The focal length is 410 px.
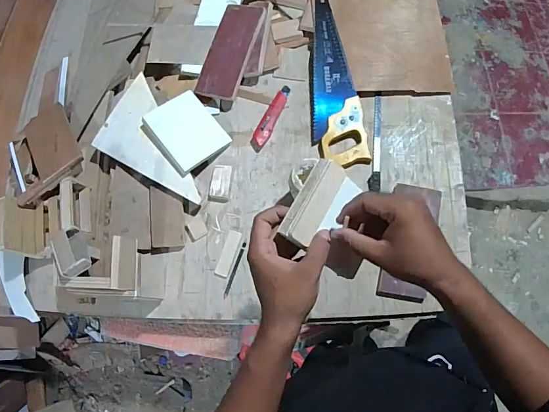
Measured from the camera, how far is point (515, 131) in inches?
53.02

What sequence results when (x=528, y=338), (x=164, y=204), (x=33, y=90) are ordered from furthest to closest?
1. (x=33, y=90)
2. (x=164, y=204)
3. (x=528, y=338)

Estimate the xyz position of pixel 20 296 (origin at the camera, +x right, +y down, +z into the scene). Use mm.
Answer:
(-633, 213, 837)

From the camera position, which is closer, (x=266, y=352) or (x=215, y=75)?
(x=266, y=352)

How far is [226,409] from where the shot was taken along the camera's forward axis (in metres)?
0.418

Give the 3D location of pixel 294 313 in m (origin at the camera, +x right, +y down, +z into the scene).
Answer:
(0.020, 0.113, 0.413)

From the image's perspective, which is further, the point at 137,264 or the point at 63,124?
the point at 63,124

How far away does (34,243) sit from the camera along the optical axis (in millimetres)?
814

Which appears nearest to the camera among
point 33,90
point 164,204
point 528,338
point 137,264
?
point 528,338

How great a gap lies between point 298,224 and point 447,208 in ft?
1.461

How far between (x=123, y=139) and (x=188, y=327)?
433 mm

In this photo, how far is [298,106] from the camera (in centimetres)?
84.7

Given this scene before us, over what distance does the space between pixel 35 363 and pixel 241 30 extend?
1587mm

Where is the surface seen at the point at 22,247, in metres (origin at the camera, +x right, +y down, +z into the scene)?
(-0.570, 0.087, 0.778)

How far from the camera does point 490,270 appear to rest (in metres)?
1.367

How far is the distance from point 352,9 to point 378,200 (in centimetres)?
63.2

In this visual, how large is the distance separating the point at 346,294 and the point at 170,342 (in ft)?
1.370

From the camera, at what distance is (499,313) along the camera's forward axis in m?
0.366

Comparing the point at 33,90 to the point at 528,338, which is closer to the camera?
the point at 528,338

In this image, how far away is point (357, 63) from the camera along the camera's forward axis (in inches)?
32.16

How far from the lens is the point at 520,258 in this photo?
134.8 cm

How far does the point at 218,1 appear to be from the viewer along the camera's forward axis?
90.2 cm

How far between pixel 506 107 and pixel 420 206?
129.3 centimetres
